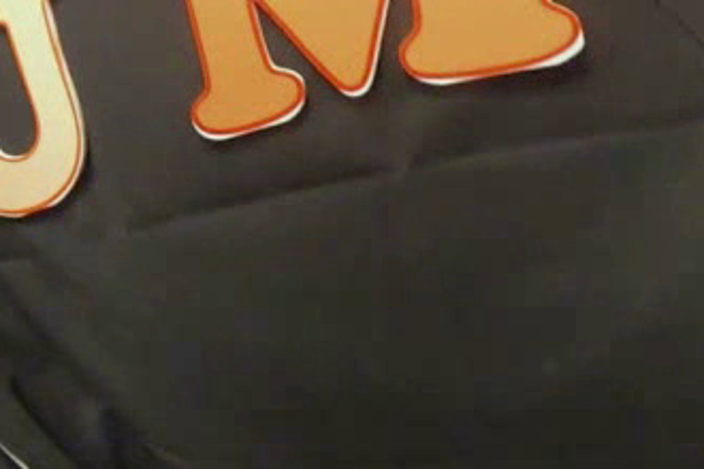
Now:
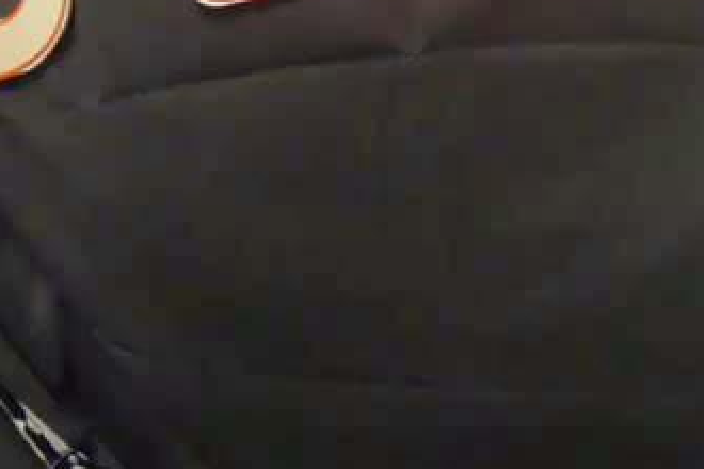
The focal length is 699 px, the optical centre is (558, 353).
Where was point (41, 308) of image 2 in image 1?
[91, 421]
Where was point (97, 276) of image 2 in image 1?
[141, 386]
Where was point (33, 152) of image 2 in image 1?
[66, 278]
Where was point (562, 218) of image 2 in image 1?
[557, 299]
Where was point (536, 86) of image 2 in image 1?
[514, 184]
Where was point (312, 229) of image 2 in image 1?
[335, 330]
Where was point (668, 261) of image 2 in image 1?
[659, 325]
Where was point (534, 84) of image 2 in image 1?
[512, 182]
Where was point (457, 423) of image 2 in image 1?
out of view
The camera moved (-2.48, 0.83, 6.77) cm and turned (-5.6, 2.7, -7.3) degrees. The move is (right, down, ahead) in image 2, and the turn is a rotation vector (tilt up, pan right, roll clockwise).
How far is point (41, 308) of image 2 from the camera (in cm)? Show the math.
Match in image 1: (91, 421)
Lens distortion: too large to triangulate
Estimated depth ≈ 82.6 cm
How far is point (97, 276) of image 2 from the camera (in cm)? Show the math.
Match in image 1: (141, 386)
Lens distortion: too large to triangulate
Estimated depth ≈ 73.4 cm
